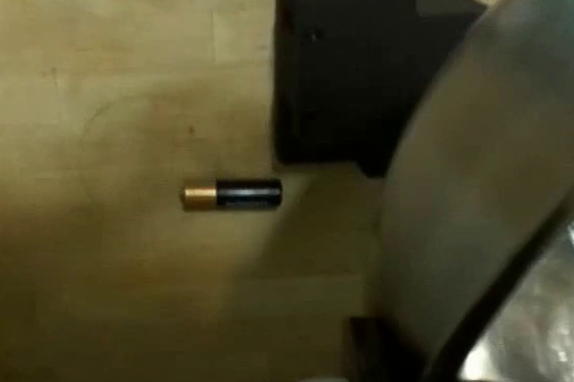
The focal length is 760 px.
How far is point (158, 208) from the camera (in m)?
0.39
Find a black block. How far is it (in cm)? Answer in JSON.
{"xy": [343, 57], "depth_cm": 33.0}
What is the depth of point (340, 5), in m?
0.32
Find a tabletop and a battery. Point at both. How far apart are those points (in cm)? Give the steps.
Tabletop: at (68, 108), depth ≈ 35.9 cm
Battery: at (236, 194), depth ≈ 38.2 cm
Gap in the image plane ≈ 8.8 cm
Depth gap = 38.2 - 35.9 = 2.3 cm
Total distance = √(gap in the image plane² + depth gap²) = √(8.8² + 2.3²) = 9.1 cm
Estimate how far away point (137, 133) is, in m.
0.37
